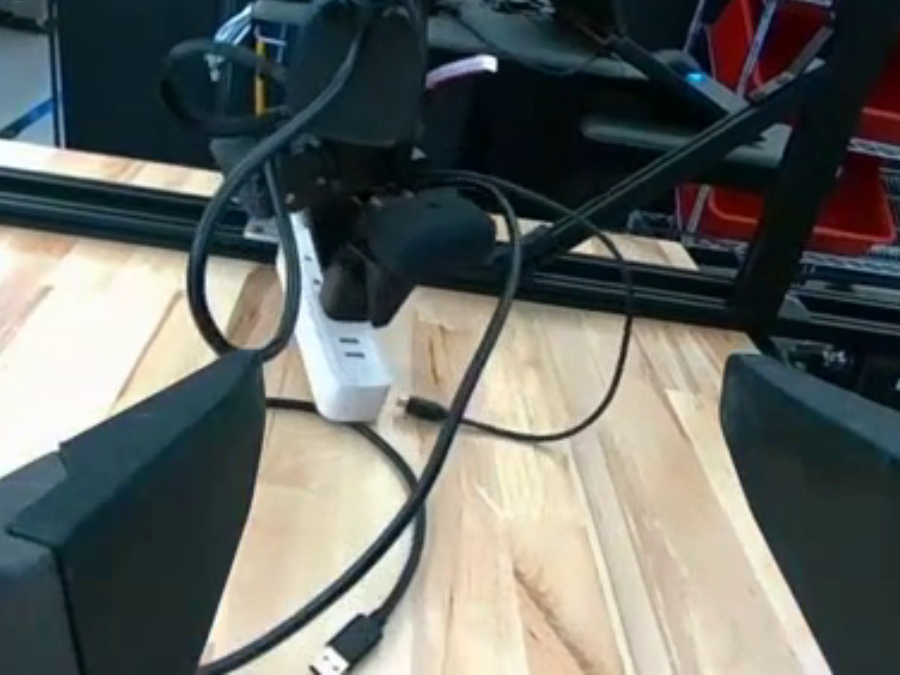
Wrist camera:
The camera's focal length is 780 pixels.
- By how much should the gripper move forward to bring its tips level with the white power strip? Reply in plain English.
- I'd say 326 mm.
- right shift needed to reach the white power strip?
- nope
